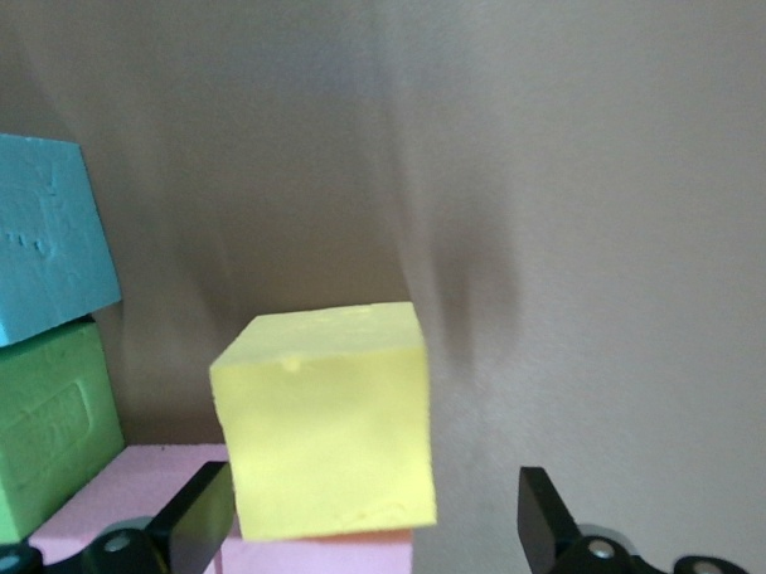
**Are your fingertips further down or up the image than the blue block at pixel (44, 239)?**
down

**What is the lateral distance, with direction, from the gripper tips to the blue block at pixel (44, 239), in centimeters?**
10.8 centimeters to the left

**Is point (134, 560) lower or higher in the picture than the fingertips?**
lower

